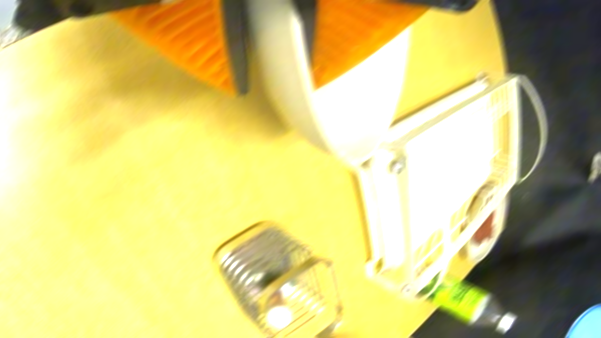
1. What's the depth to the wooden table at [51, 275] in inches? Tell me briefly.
About 8.3 inches.
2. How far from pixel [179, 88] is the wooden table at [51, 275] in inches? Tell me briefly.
About 7.8 inches.
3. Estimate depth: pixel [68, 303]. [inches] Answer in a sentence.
The depth is 8.7 inches.
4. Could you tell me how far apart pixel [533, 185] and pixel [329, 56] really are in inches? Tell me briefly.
Close to 47.6 inches.
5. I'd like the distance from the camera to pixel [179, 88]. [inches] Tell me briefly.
10.6 inches, roughly.
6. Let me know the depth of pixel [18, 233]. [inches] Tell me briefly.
About 7.6 inches from the camera.
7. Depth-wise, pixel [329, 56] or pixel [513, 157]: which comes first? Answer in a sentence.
Pixel [329, 56] is closer to the camera.
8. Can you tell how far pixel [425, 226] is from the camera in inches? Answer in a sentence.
Pixel [425, 226] sits about 21.2 inches away.
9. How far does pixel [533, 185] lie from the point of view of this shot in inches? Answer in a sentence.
The depth is 40.6 inches.
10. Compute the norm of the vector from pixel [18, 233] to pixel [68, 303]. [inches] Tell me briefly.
Roughly 3.2 inches in a straight line.
